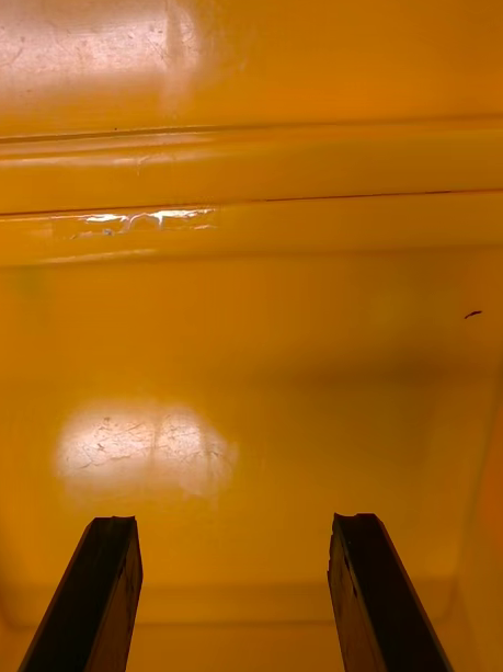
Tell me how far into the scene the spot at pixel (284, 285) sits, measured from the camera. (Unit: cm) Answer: 19.3
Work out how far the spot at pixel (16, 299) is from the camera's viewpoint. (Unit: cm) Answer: 19.5
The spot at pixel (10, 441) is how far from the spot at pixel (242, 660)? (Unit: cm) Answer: 20.5
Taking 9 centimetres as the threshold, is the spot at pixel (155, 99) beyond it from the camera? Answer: Yes
